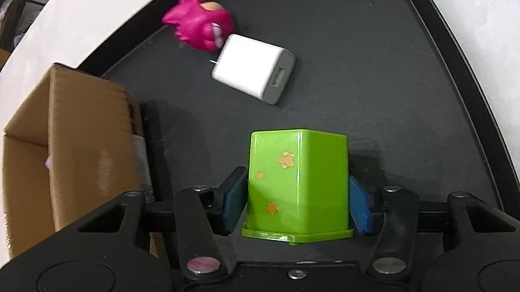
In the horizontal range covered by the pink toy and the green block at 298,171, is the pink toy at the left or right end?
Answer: left
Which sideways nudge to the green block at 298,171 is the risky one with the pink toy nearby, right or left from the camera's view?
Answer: left
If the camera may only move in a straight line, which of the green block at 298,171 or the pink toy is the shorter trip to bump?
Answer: the green block
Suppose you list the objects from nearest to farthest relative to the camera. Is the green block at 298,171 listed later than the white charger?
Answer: no
